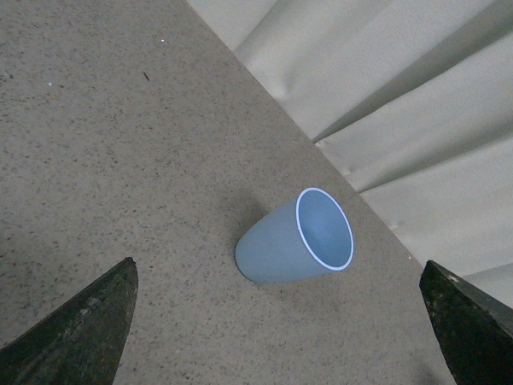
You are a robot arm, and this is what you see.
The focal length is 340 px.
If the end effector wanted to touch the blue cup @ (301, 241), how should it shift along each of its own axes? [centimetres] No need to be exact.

Right by 4 centimetres, down by 10 centimetres and forward by 15 centimetres

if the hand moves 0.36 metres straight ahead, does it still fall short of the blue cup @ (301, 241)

No

